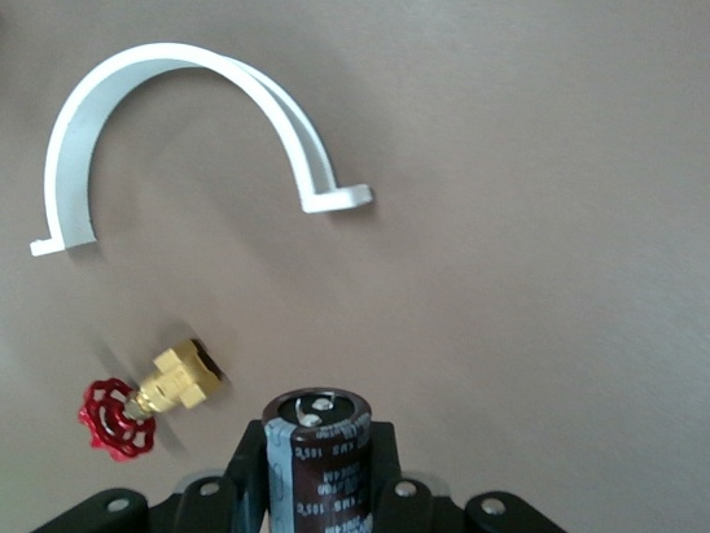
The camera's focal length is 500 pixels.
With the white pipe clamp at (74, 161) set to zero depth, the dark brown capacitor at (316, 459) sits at -15.0 cm.
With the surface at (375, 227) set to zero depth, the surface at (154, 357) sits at 5.7 cm.
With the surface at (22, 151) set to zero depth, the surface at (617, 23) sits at -9.8 cm.
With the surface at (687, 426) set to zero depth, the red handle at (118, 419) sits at 5.7 cm.
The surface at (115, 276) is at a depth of 30.2 cm.
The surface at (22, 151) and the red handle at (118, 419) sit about 17.1 cm from each other.
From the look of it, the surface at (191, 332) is 29.6 cm from the camera.
